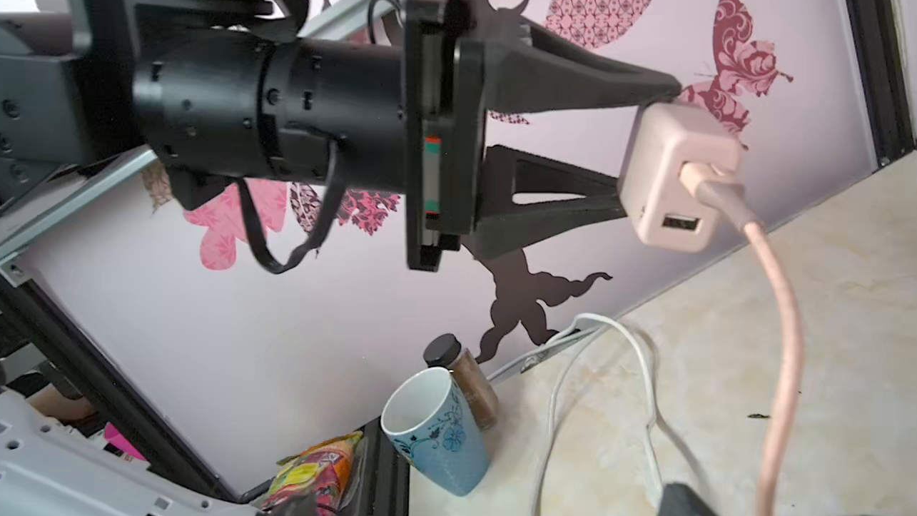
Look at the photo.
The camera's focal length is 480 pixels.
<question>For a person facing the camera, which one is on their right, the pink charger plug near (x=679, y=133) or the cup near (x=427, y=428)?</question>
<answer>the cup</answer>
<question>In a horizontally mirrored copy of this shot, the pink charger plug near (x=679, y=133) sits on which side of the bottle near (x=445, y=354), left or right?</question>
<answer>left</answer>
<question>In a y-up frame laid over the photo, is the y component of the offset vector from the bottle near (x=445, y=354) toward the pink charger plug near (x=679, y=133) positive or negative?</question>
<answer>positive</answer>
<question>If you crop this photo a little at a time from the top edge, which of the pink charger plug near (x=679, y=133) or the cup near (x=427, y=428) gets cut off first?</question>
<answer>the pink charger plug</answer>
